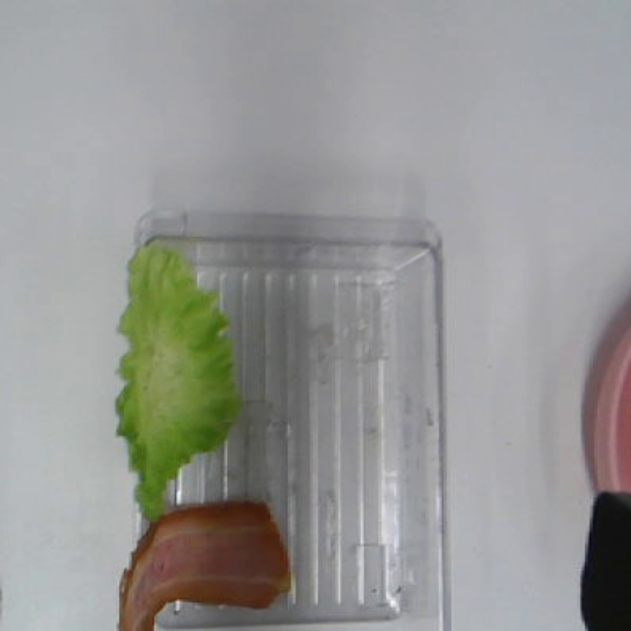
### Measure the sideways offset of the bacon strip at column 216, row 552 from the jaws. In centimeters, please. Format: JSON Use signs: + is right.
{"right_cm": -3.1}

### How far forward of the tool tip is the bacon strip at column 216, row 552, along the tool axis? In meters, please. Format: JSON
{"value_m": 0.208}

